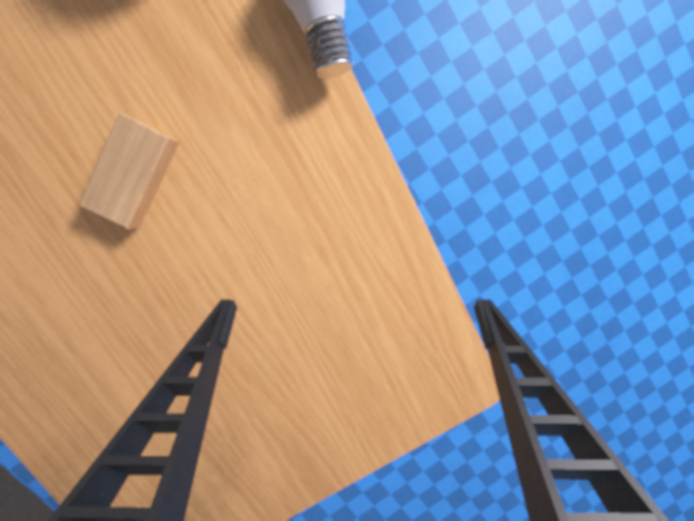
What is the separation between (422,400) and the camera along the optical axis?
0.289m

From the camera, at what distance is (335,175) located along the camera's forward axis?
0.816 ft

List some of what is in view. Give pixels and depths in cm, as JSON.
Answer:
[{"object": "bulb", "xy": [324, 34], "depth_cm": 20.3}, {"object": "block", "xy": [129, 172], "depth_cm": 21.6}]

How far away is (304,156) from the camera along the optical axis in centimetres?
24.4

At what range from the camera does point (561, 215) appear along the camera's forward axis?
0.897 feet

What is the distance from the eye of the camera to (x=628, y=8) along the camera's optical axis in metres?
0.251

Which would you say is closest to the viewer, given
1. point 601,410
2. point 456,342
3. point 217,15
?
point 217,15

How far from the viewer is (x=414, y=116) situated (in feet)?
0.814

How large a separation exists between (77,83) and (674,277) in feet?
1.585

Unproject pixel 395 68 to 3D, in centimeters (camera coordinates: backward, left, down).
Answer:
(-24.1, -3.4, -13.6)

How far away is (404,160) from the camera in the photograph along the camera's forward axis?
0.830ft

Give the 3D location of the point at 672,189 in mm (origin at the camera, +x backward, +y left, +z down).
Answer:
(-280, -269, -59)

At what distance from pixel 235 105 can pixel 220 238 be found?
93 millimetres

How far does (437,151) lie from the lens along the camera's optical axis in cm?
25.4

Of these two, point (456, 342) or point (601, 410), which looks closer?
point (456, 342)

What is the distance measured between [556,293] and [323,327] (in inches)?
7.76

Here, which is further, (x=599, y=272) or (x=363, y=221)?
(x=599, y=272)

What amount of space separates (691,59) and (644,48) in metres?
0.042
